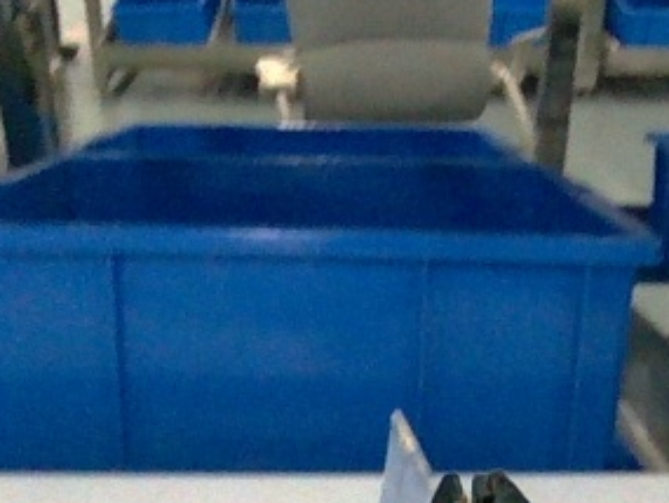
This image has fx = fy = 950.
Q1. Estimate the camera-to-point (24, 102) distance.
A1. approx. 118.3 cm

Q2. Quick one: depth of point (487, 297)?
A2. approx. 57.5 cm

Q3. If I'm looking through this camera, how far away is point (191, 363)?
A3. approx. 58.9 cm

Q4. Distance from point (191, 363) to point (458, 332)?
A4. approx. 16.6 cm

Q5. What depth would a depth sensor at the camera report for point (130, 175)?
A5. approx. 90.7 cm

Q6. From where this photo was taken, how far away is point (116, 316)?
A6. approx. 57.8 cm

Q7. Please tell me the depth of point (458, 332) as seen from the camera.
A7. approx. 58.2 cm

